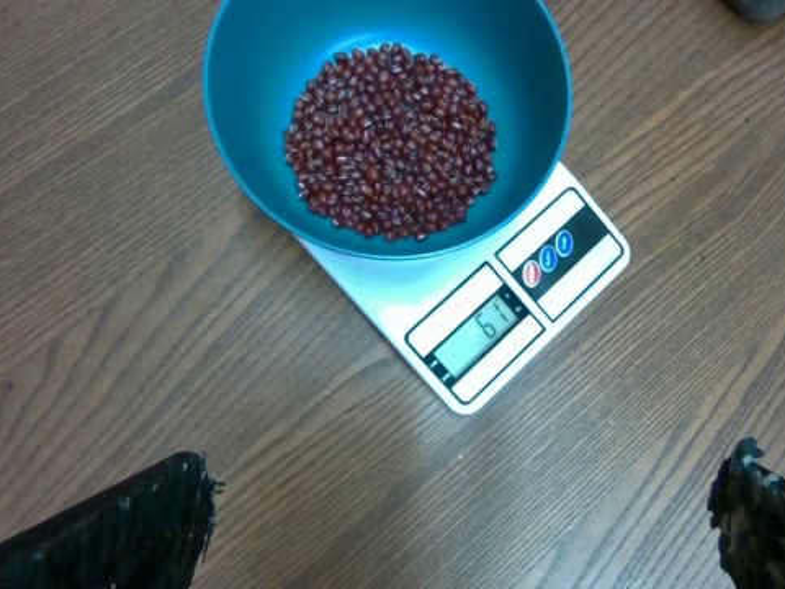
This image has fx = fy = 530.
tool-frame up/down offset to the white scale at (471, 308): 7.3 cm down
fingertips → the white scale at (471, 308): 22.0 cm
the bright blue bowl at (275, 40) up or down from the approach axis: up
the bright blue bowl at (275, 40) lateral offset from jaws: 10.0 cm left
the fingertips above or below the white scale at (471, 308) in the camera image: below
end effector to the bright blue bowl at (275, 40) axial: 23.0 cm
